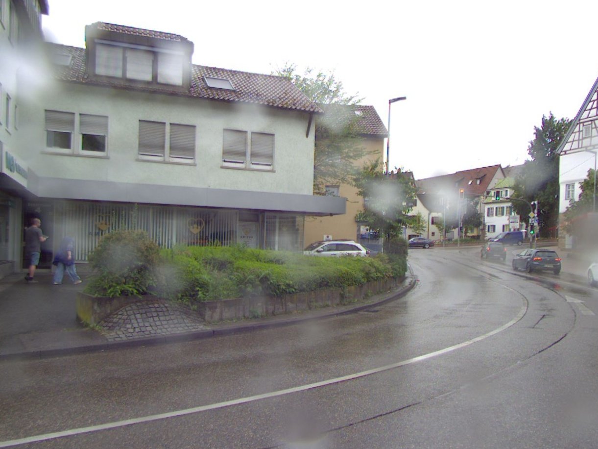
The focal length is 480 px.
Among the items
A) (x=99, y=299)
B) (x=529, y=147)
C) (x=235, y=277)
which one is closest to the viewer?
(x=99, y=299)

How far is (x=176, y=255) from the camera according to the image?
10286 millimetres

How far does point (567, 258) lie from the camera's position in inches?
1510

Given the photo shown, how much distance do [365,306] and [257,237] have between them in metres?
6.95

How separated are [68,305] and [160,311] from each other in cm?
259

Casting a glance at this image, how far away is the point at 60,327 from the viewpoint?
804 centimetres

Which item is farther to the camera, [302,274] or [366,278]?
[366,278]

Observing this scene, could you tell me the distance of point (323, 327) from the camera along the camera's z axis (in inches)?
503

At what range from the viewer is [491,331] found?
29.7 ft

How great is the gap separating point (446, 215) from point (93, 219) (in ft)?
206

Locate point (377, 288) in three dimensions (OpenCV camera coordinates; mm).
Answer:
(2547, 2035, 15954)

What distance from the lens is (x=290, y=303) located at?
11.6 meters

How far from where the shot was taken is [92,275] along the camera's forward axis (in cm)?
889

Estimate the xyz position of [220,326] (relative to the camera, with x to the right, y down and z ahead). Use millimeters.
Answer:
(-1545, 1919, 9314)

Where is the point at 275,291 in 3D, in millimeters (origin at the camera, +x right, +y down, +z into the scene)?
(-552, 1501, 11173)

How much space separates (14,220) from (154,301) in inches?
407

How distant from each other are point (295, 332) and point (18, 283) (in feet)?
25.7

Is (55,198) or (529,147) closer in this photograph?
(55,198)

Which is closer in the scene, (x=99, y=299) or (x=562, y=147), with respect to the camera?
(x=99, y=299)

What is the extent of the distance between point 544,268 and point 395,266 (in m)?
16.4

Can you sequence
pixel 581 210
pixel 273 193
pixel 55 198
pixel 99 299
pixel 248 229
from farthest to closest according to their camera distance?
pixel 581 210
pixel 248 229
pixel 273 193
pixel 55 198
pixel 99 299

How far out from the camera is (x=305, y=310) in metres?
11.6

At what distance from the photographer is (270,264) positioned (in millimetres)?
11892
